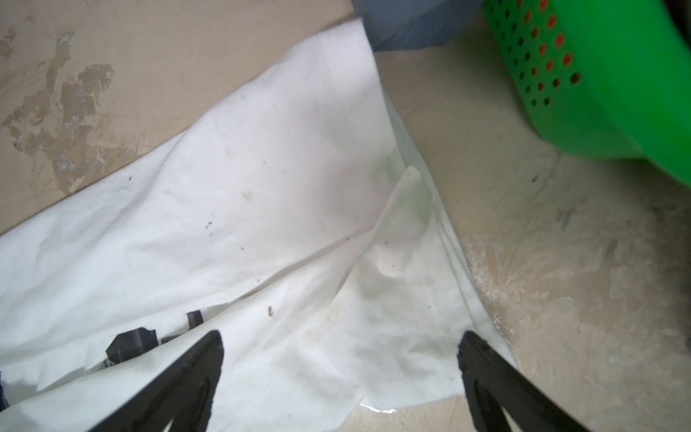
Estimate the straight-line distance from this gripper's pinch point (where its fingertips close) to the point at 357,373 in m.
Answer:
0.07

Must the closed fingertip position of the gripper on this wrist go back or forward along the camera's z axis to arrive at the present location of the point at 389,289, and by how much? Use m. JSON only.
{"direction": "forward", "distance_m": 0.056}

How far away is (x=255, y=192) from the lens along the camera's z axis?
0.531ft

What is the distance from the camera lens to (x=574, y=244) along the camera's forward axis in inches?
5.40

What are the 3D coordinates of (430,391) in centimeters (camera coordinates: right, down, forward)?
(5.2, 9.7, 14.2)

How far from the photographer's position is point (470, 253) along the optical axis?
0.15 m

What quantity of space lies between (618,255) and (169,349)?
29.1 cm

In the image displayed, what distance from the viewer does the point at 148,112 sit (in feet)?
0.64

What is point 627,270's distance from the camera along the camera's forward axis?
0.434 feet

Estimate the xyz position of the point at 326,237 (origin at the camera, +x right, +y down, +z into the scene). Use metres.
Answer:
(-0.010, 0.014, 0.161)

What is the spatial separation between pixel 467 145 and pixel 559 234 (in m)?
0.07

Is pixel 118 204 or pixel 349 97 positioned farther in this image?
pixel 118 204

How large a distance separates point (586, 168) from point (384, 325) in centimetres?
14.3

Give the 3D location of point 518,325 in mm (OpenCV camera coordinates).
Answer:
(104, 62, 143)

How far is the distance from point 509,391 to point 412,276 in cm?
8.2

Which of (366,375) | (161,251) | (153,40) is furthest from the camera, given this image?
(153,40)

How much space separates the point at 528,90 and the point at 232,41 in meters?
0.20

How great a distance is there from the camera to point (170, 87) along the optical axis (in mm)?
192

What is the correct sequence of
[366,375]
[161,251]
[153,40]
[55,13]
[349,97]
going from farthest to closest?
[55,13] > [153,40] > [161,251] > [366,375] > [349,97]

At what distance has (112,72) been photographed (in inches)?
8.00

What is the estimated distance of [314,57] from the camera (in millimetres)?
125

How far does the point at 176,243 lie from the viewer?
173 millimetres

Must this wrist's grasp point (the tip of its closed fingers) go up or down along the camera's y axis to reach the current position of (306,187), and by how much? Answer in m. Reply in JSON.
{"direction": "up", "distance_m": 0.066}

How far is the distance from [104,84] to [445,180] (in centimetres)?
28.3

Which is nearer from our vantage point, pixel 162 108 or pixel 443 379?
pixel 443 379

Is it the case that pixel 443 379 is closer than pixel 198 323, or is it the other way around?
pixel 443 379

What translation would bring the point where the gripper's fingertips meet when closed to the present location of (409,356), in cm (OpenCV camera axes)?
(4.1, 2.8, 4.9)
